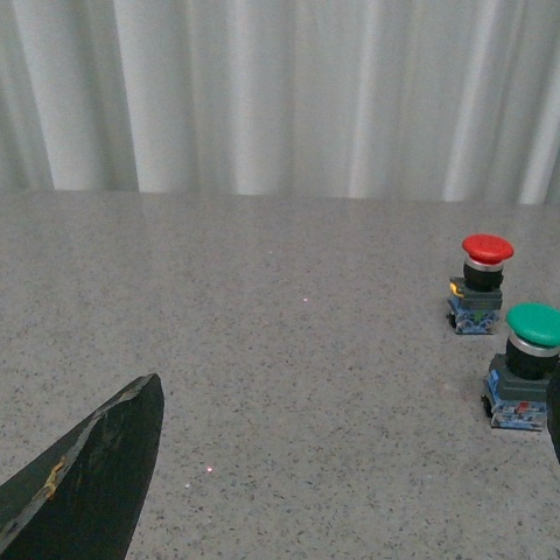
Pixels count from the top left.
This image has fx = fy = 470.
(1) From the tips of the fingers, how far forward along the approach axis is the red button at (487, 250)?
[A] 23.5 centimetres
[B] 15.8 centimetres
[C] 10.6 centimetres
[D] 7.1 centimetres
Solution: A
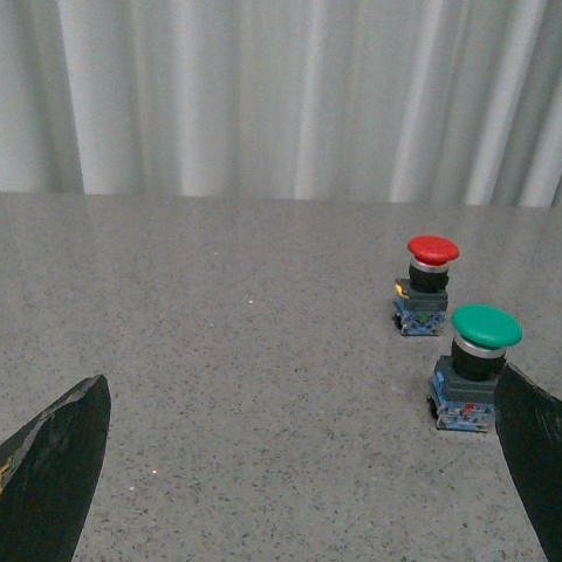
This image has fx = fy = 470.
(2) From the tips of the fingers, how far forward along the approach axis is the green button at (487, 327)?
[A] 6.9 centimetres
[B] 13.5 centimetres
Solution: B
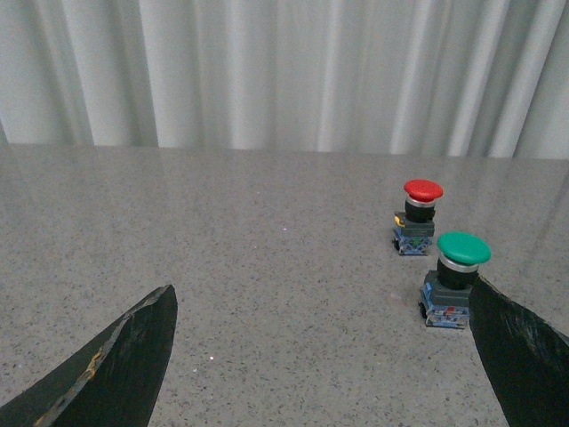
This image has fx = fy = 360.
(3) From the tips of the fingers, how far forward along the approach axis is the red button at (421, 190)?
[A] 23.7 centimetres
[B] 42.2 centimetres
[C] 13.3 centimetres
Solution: A
